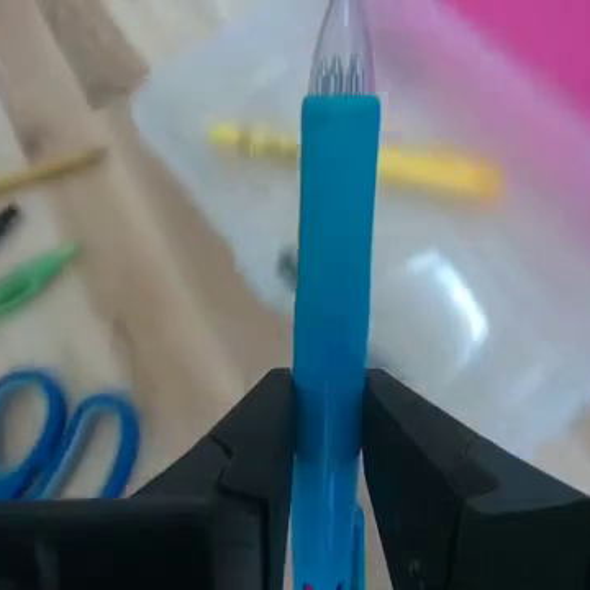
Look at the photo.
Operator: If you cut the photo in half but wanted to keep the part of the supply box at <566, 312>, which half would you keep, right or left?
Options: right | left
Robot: right
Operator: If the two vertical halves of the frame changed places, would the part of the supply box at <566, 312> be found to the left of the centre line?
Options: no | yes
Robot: yes
